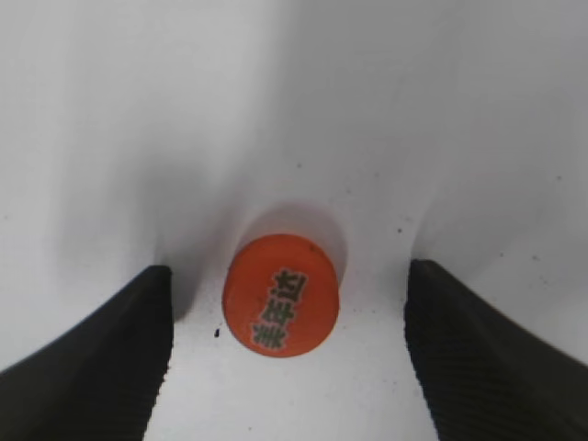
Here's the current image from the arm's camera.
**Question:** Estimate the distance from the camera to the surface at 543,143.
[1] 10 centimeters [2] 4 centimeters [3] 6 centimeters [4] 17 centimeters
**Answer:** [1] 10 centimeters

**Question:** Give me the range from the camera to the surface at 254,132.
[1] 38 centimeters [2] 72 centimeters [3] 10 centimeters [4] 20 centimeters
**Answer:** [3] 10 centimeters

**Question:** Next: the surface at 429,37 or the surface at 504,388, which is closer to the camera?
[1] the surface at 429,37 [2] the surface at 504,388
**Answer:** [2] the surface at 504,388

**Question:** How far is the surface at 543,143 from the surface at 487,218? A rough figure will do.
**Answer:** 2 centimeters

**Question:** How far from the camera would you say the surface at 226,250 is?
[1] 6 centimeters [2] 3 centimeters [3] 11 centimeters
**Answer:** [3] 11 centimeters

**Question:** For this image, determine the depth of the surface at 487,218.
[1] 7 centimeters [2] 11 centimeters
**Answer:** [2] 11 centimeters

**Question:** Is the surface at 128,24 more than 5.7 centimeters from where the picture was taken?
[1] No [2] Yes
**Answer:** [2] Yes

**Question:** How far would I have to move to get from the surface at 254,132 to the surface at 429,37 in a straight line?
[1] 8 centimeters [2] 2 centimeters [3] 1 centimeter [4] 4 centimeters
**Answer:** [4] 4 centimeters

